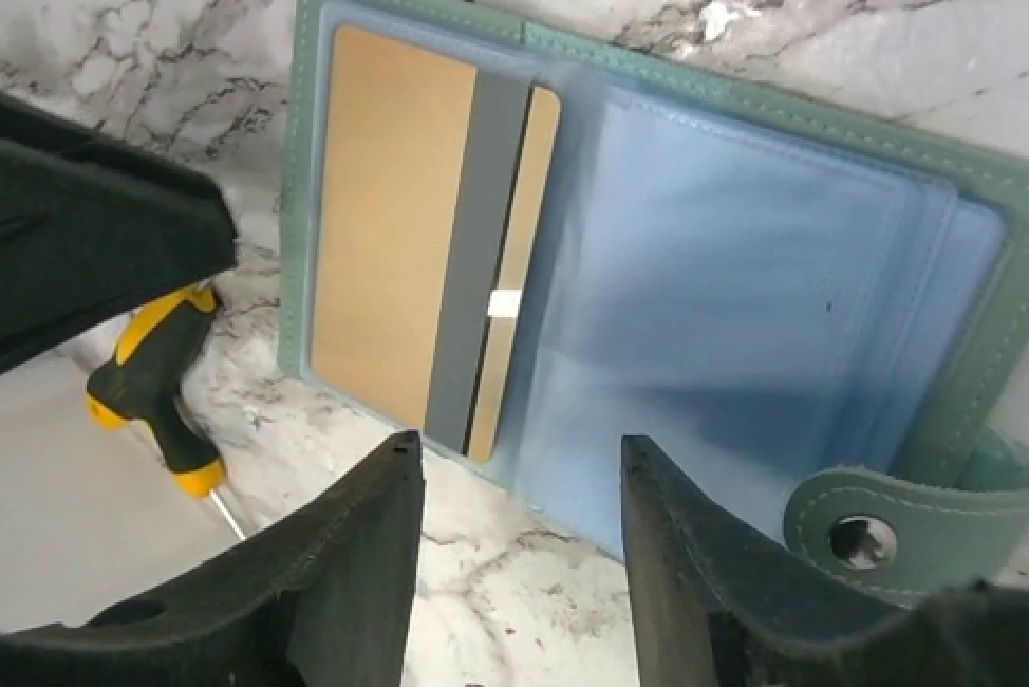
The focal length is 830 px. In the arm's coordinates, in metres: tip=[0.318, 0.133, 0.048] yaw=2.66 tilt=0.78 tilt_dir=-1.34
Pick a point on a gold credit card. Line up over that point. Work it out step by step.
Gold credit card: pixel (440, 144)
Going straight down, the gripper lands at: (590, 410)
Error right in the image ≈ -0.033 m
Error up in the image ≈ 0.052 m
Image right, in the arm's axes = (cos(yaw), sin(yaw)) = (cos(2.66), sin(2.66)) = (-0.886, 0.463)
Image up, in the arm's axes = (-sin(yaw), cos(yaw)) = (-0.463, -0.886)
Move = error right × image right + error up × image up = -0.033 × (-0.886, 0.463) + 0.052 × (-0.463, -0.886) = (0.005, -0.061) m
Goal = tip + move = (0.318, 0.133) + (0.005, -0.061) = (0.323, 0.072) m
Length of the move = √(0.005² + (-0.061)²) = 0.061 m
Lined up to begin with (within 0.02 m)? 0.061 ≥ 0.02, so no
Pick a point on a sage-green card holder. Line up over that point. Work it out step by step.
Sage-green card holder: pixel (782, 286)
Going straight down, the gripper lands at: (590, 410)
Error right in the image ≈ 0.037 m
Error up in the image ≈ 0.030 m
Image right, in the arm's axes = (cos(yaw), sin(yaw)) = (cos(2.66), sin(2.66)) = (-0.886, 0.463)
Image up, in the arm's axes = (-sin(yaw), cos(yaw)) = (-0.463, -0.886)
Move = error right × image right + error up × image up = 0.037 × (-0.886, 0.463) + 0.030 × (-0.463, -0.886) = (-0.047, -0.009) m
Goal = tip + move = (0.318, 0.133) + (-0.047, -0.009) = (0.271, 0.124) m
Length of the move = √((-0.047)² + (-0.009)²) = 0.048 m
Lined up to begin with (within 0.02 m)? 0.048 ≥ 0.02, so no
